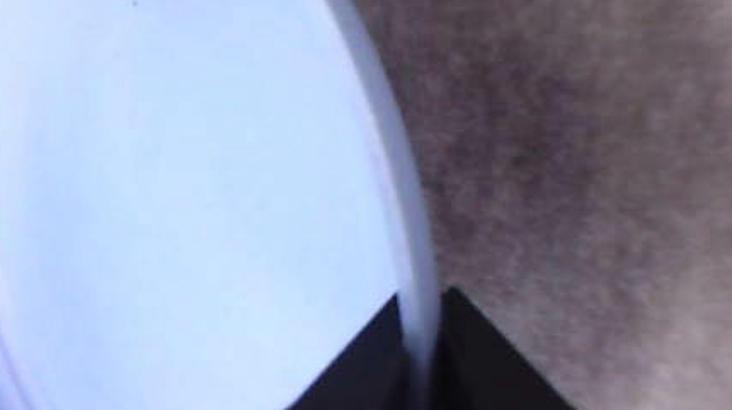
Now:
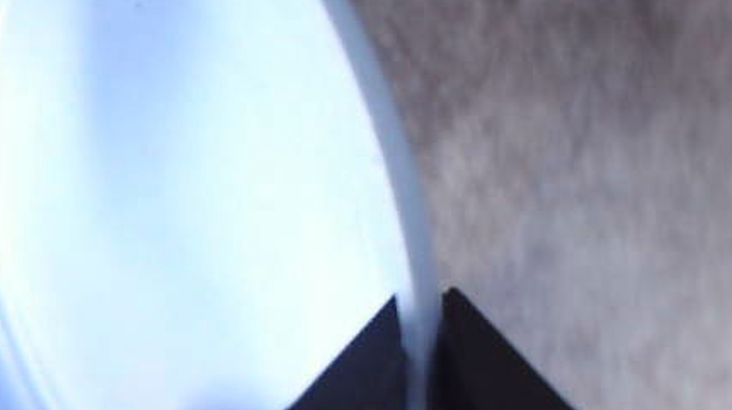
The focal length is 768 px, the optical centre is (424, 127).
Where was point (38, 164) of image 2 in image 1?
out of view
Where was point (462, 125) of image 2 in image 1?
hidden
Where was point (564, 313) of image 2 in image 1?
out of view
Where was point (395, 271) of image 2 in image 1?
moved
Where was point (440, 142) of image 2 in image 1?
hidden
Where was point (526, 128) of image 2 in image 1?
hidden
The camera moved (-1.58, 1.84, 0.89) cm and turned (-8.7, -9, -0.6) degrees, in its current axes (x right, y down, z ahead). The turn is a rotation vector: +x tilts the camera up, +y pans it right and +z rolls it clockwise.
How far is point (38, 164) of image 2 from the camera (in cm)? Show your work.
Match in image 1: out of view, so can't triangulate
Depth ~ 20.5 cm
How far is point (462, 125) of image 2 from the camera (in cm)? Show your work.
Match in image 1: hidden, so can't triangulate
Depth ~ 20.8 cm
